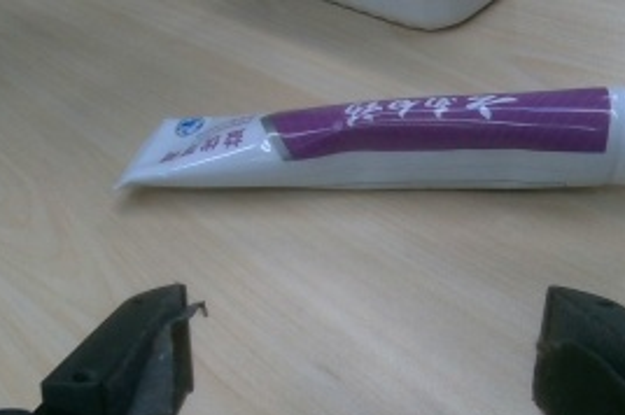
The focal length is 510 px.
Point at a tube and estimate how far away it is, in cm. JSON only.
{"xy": [591, 136], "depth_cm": 15.0}
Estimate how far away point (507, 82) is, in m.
0.214
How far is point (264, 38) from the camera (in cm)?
26.9
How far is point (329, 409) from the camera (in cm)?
14.6
